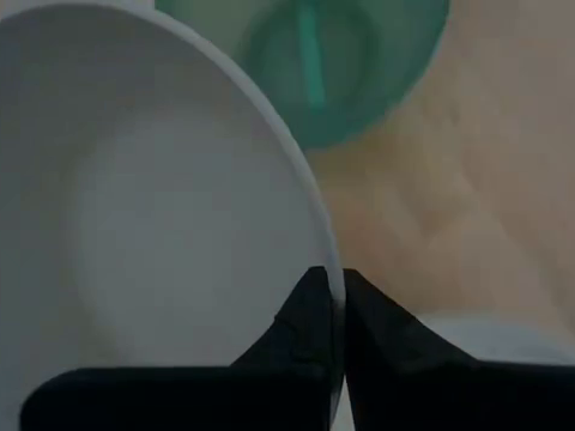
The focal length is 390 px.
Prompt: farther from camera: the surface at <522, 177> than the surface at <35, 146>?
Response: yes

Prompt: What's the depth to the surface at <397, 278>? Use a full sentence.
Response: From the look of it, the surface at <397, 278> is 0.252 metres from the camera.

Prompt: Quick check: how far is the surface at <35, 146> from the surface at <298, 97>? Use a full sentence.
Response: The distance separating the surface at <35, 146> and the surface at <298, 97> is roughly 0.182 metres.

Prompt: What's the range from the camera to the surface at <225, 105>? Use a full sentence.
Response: The z-distance from the camera to the surface at <225, 105> is 0.115 metres.

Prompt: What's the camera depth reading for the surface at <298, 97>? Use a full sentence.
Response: The depth of the surface at <298, 97> is 0.280 metres.

